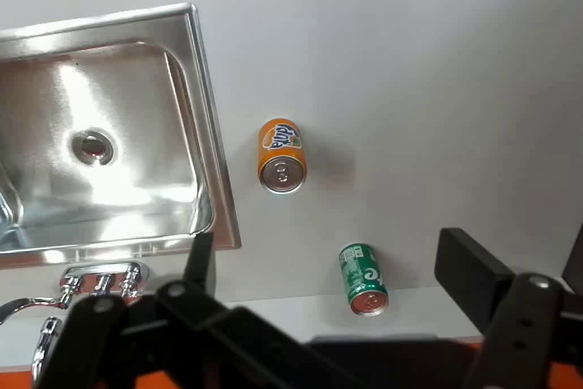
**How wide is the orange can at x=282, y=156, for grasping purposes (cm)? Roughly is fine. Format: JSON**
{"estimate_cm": 5}

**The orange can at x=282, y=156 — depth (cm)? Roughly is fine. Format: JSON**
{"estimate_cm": 48}

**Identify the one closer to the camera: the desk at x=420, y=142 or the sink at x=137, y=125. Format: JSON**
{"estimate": "desk"}

